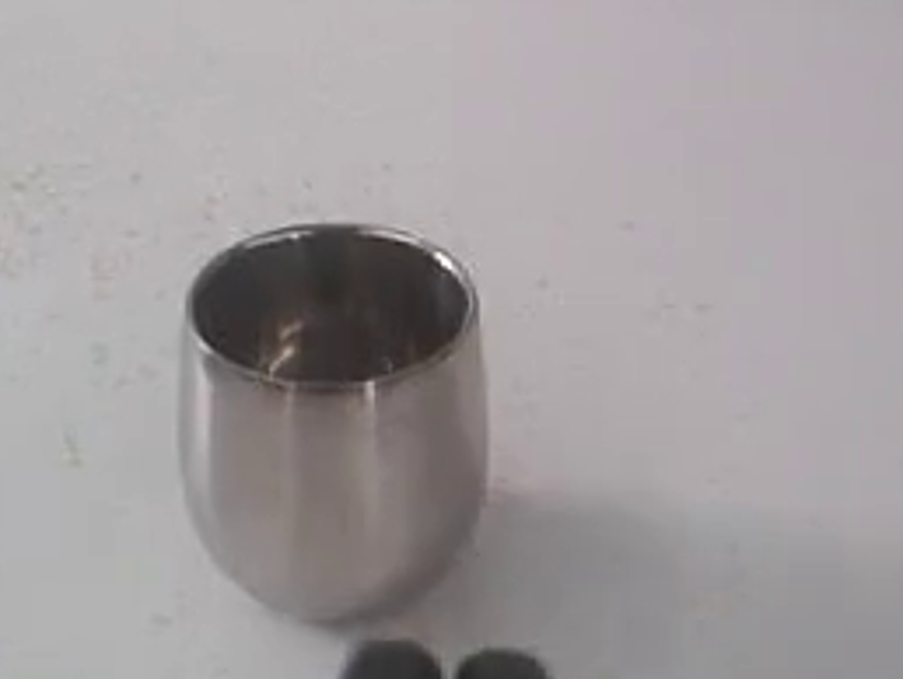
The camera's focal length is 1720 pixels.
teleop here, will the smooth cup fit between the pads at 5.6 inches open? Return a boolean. True
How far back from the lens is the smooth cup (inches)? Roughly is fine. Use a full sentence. From where the picture was taken, the smooth cup is about 15 inches away.
